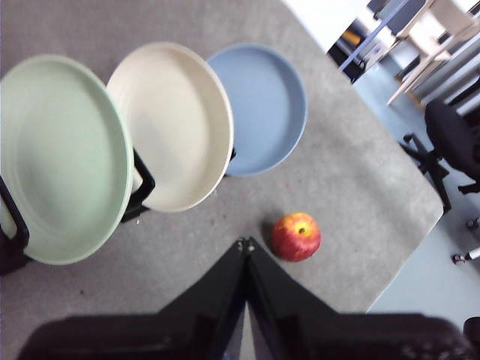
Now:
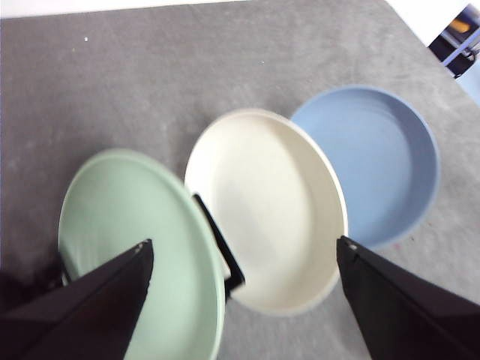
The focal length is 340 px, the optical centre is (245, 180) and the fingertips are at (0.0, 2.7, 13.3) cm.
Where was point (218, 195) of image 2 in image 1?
[133, 119]
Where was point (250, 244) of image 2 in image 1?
[161, 161]
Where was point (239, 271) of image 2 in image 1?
[150, 176]
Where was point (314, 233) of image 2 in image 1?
[211, 149]
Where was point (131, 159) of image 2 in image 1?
[60, 61]
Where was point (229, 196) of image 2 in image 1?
[143, 120]
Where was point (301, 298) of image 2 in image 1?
[200, 196]
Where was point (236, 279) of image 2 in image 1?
[147, 184]
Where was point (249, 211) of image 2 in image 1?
[160, 133]
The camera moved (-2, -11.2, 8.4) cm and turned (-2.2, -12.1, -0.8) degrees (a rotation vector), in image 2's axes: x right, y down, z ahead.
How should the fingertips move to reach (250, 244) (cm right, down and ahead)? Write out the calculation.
In image 1: (161, 161)
Lens distortion: small
Corrected for the turn = (161, 161) rotated by (2.2, 12.1, 0.8) degrees = (235, 148)
Disparity in y = 148 - 244 = -96 px
Pixels from centre = 148 - 180 = -32 px
Depth = (focal length * move down - pixels from centre * move ahead) / disparity = (340 * (-11.2) - (-32) * 8.4) / (-96) = (-3808 - (-268.8)) / (-96) = -3539.2 / (-96) = 36.9 cm
Right of the camera = (x - centre x) * depth / focal length = (250 - 245) * 36.9 / 340 = 0.5 cm
Down from the camera = (y - centre y) * depth / focal length = (244 - 180) * 36.9 / 340 = 6.9 cm
From the fingertips = (right, down, depth) - fingertips = (0.5, 6.9, 36.9) - (0.0, 2.7, 13.3) = (0.5, 4.2, 23.6) cm
Between the fingers? no
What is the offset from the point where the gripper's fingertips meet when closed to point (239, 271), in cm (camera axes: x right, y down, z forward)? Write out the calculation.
In image 1: (150, 176)
Lens distortion: small
Corrected for the turn = (150, 176) rotated by (2.2, 12.1, 0.8) degrees = (224, 162)
Disparity in y = 162 - 271 = -109 px
Pixels from centre = 162 - 180 = -18 px
Depth = (focal length * move down - pixels from centre * move ahead) / disparity = (340 * (-11.2) - (-18) * 8.4) / (-109) = (-3808 - (-151.2)) / (-109) = -3656.8 / (-109) = 33.5 cm
Right of the camera = (x - centre x) * depth / focal length = (239 - 245) * 33.5 / 340 = -0.6 cm
Down from the camera = (y - centre y) * depth / focal length = (271 - 180) * 33.5 / 340 = 9.0 cm
From the fingertips = (right, down, depth) - fingertips = (-0.6, 9.0, 33.5) - (0.0, 2.7, 13.3) = (-0.6, 6.3, 20.2) cm
Between the fingers? no
